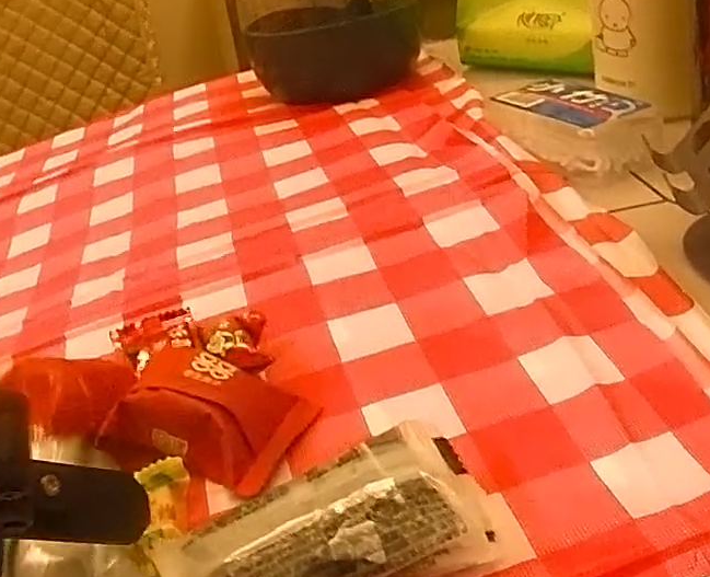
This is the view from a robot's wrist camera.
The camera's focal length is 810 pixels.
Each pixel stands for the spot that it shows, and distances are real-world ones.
Euclidean distance the point at (173,70) to the point at (452,568)	135.6 centimeters
depth of the point at (707,320)	26.8 centimeters
line length the point at (479,80) to the point at (37,194)	31.4 centimeters
depth diff the point at (479,80) - the point at (452,568)	36.3 centimeters
